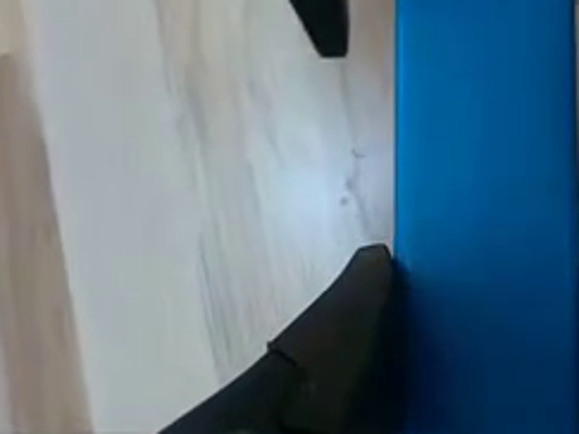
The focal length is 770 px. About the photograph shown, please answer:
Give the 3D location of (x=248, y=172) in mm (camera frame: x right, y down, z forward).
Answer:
(-12, -14, 243)

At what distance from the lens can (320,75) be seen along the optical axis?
23.5cm

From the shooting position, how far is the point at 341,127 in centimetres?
23.4

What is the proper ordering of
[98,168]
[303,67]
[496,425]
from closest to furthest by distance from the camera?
[496,425]
[303,67]
[98,168]

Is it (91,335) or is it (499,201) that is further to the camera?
(91,335)

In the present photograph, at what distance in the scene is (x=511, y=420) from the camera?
94 mm

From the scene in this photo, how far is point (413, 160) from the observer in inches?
3.89

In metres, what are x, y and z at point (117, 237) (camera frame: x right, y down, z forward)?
(-0.053, 0.006, 0.257)

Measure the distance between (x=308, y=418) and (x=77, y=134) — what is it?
211 mm

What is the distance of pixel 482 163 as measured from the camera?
0.096 meters

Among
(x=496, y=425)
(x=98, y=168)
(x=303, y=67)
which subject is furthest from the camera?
(x=98, y=168)

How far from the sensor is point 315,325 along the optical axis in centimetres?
8.1

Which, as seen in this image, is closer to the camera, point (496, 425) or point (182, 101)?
point (496, 425)

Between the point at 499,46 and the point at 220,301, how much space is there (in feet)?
0.546

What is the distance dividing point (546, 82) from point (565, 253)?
22 millimetres

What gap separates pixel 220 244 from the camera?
0.812 ft

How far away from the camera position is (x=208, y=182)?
9.73 inches

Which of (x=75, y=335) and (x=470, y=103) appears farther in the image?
(x=75, y=335)

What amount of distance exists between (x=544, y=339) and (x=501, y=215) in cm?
1.6

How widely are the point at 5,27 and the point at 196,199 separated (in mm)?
85

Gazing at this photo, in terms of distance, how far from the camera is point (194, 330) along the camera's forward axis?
252 mm

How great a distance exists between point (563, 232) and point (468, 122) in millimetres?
18

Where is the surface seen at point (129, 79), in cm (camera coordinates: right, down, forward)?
(-4.9, -4.4, 25.2)
